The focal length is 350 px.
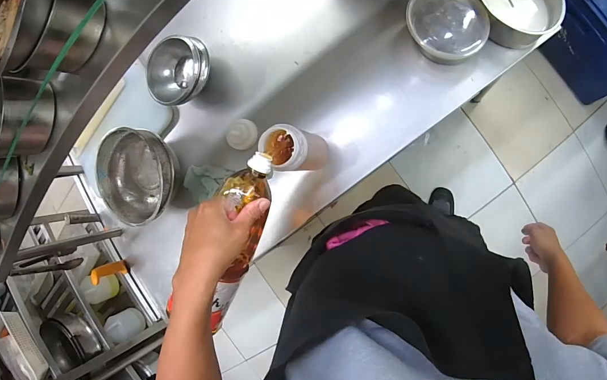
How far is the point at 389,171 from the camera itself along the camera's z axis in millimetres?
1419

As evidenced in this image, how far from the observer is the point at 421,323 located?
25.9cm

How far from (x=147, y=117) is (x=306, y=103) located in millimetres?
399

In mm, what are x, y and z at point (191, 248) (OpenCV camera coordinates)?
(-142, 73, 423)

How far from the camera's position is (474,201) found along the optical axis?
132.6cm

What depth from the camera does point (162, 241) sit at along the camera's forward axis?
0.808 m

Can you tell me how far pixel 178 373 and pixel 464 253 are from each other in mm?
373

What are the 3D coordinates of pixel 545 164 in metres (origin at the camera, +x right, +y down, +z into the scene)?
(1.038, -0.136, 1.241)

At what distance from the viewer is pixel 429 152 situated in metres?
1.365

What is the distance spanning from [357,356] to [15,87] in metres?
0.480

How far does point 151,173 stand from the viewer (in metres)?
0.768

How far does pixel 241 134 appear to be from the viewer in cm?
70.3

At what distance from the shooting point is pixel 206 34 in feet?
2.454

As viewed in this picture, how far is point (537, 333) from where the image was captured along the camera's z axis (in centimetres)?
21.7

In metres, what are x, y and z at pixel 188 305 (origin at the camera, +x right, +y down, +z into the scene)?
(-0.140, 0.139, 0.395)

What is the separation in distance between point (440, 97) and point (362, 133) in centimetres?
17.1

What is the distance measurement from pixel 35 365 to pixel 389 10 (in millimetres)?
1561
